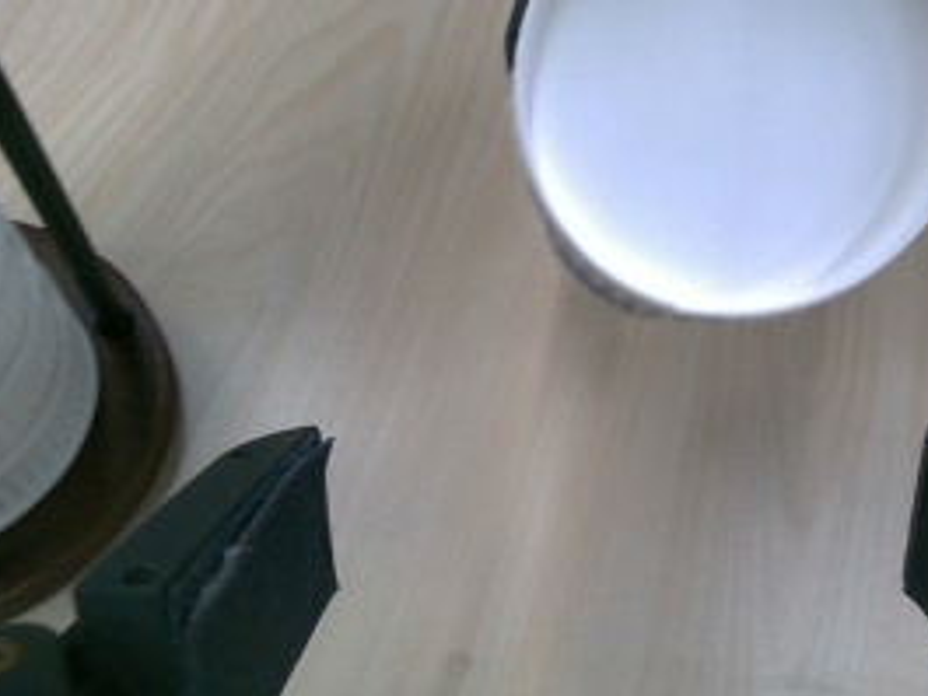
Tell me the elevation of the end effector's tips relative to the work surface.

3.2 inches

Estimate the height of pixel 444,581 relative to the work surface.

0.0 inches

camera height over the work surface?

7.2 inches

